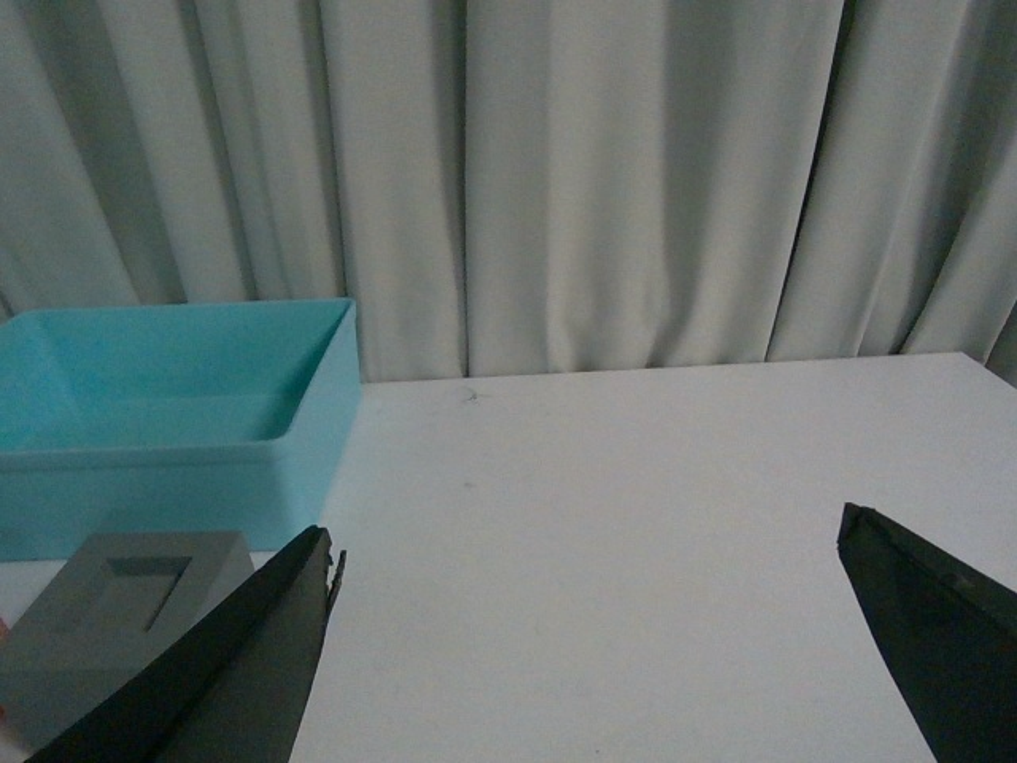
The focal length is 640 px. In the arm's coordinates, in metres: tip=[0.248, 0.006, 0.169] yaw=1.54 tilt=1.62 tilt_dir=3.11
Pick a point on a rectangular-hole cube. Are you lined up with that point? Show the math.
Rectangular-hole cube: pixel (129, 627)
Where the gripper would land if lowered vertically: below the picture
Gap right in the picture: about -0.208 m
Gap up in the picture: about 0.148 m
Picture right, in the arm's axes = (cos(yaw), sin(yaw)) = (cos(1.54), sin(1.54)) = (0.031, 1.000)
Picture up, in the arm's axes = (-sin(yaw), cos(yaw)) = (-1.000, 0.031)
Move = gap right * picture right + gap up * picture up = -0.208 * (0.031, 1.000) + 0.148 * (-1.000, 0.031) = (-0.154, -0.203) m
Goal = tip + move = (0.248, 0.006) + (-0.154, -0.203) = (0.094, -0.197) m
Distance to move = sqrt((-0.154)^2 + (-0.203)^2) = 0.255 m
Lined up (within 0.02 m)? 0.255 >= 0.02, so no
